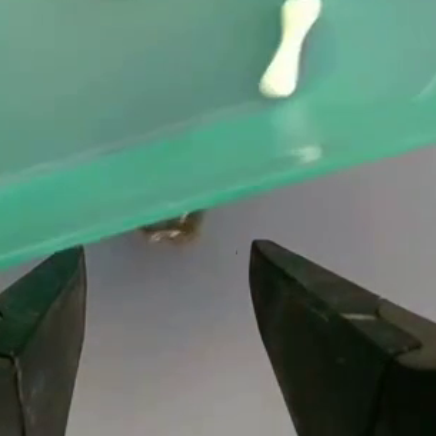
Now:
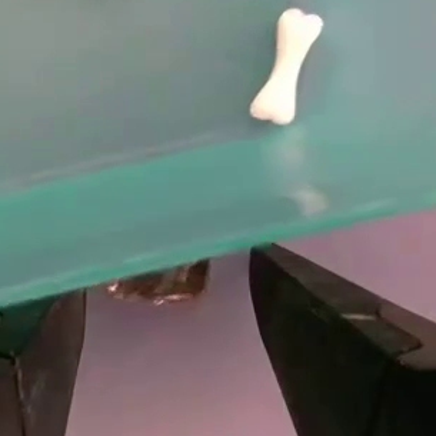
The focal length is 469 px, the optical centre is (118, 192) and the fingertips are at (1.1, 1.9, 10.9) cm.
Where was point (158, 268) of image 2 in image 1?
[162, 219]
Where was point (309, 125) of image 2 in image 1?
[309, 95]
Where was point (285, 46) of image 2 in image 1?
[287, 28]
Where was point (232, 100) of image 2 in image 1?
[240, 79]
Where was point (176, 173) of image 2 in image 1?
[189, 144]
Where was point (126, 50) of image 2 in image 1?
[140, 43]
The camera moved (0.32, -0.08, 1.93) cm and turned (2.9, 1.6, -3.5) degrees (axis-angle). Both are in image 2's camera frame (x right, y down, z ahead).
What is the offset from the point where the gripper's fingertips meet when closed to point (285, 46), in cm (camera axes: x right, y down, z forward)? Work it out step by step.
Match in image 1: (287, 28)
Lens distortion: small
With the camera's turn undone = (287, 28) rotated by (-2.9, -1.6, 3.5) degrees = (279, 66)
Parallax in y = 66 - 46 = 20 px
Pixels from centre = 66 - 192 = -126 px
Depth = (focal length · move down - pixels from centre · move ahead) / parallax = (469 · (-0.08) - (-126) · 1.93) / 20 = (-37.52 - (-243.18)) / 20 = 205.66 / 20 = 10.3 cm
Right of the camera = (x - centre x) · depth / focal length = (285 - 118) · 10.3 / 469 = 3.7 cm
Down from the camera = (y - centre y) · depth / focal length = (46 - 192) · 10.3 / 469 = -3.2 cm
Offset = (right, down, depth) - fingertips = (3.7, -3.2, 10.3) - (1.1, 1.9, 10.9) = (2.6, -5.1, -0.6) cm
Between the fingers? no
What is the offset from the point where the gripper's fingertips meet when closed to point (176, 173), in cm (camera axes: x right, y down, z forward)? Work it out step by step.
Match in image 1: (189, 144)
Lens distortion: small
With the camera's turn undone = (189, 144) rotated by (-2.9, -1.6, 3.5) degrees = (177, 172)
Parallax in x = 177 - 176 = 1 px, too small to triangulate
Depth ≈ 11.4 cm
Right of the camera = (x - centre x) · depth / focal length = (176 - 118) · 11.4 / 469 = 1.4 cm
Down from the camera = (y - centre y) · depth / focal length = (173 - 192) · 11.4 / 469 = -0.5 cm
Offset = (right, down, depth) - fingertips = (1.4, -0.5, 11.4) - (1.1, 1.9, 10.9) = (0.3, -2.4, 0.5) cm
Between the fingers? no
